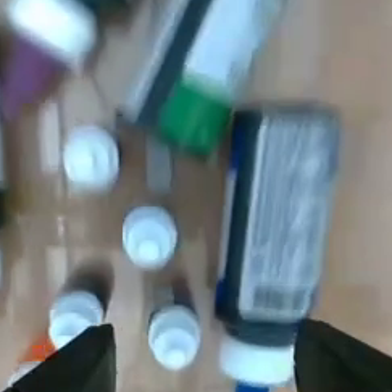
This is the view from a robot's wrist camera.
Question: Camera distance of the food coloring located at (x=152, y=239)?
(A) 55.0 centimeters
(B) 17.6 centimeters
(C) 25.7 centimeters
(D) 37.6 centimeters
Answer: B

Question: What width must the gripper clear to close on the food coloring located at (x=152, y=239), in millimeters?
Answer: 18 millimeters

